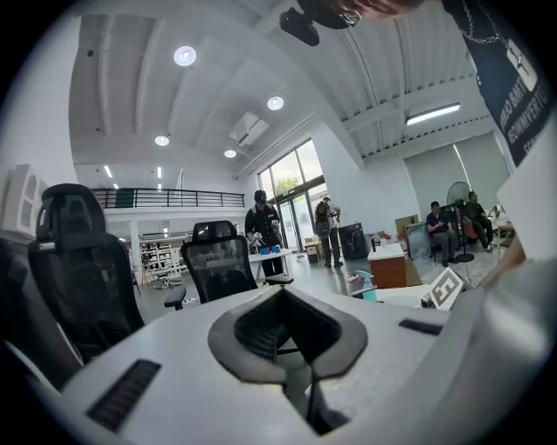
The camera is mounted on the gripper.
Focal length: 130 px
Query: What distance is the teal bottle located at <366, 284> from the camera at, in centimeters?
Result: The teal bottle located at <366, 284> sits about 56.4 cm away.
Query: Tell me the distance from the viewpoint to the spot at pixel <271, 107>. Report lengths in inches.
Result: Maybe 137.1 in.
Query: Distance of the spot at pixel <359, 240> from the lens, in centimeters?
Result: Roughly 298.8 cm from the viewpoint.
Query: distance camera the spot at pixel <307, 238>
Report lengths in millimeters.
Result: Approximately 4522 mm.
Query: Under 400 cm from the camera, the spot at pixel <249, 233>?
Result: yes
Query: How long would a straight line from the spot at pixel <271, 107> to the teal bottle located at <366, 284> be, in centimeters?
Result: 503.1 cm or so.
